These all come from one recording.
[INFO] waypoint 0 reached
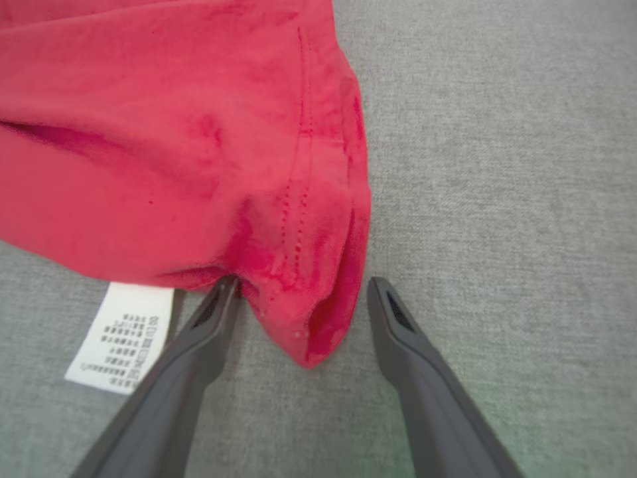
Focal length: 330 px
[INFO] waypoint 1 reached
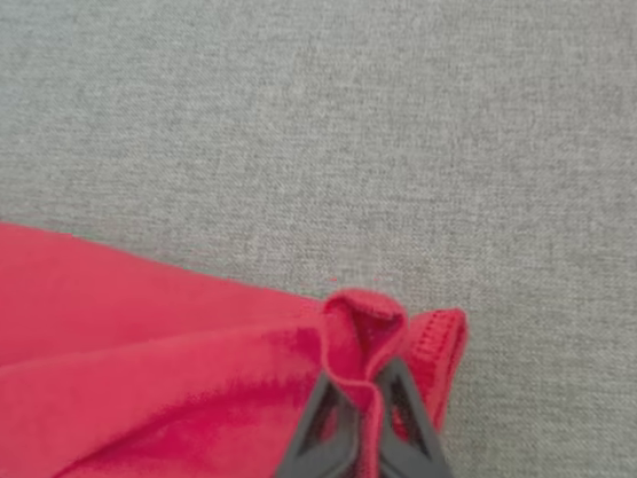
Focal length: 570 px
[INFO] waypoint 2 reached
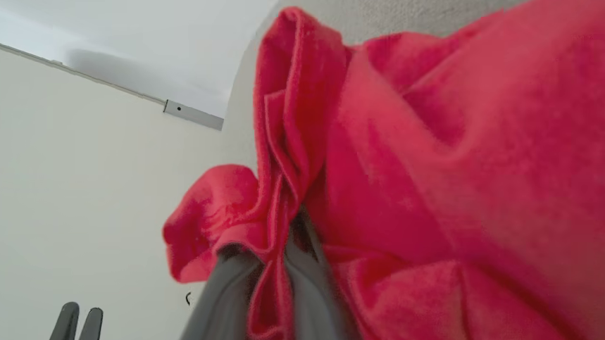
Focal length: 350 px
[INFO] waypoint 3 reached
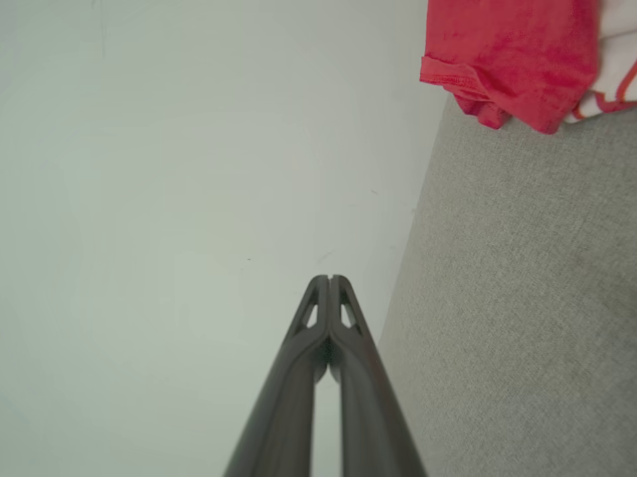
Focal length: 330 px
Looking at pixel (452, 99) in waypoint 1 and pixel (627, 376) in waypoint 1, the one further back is pixel (452, 99) in waypoint 1.
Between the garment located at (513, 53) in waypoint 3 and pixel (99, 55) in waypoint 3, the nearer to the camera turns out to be the garment located at (513, 53) in waypoint 3.
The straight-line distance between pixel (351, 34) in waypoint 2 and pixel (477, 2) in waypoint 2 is 10 cm.
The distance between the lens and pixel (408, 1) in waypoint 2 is 18 cm.
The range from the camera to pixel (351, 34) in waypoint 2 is 23 cm.
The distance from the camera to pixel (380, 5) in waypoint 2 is 21 cm.
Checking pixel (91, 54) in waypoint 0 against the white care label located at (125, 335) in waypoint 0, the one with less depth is the white care label located at (125, 335) in waypoint 0.
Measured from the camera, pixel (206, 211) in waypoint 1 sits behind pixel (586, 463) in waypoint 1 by 5 cm.
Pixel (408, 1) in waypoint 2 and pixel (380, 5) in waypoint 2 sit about 3 cm from each other.
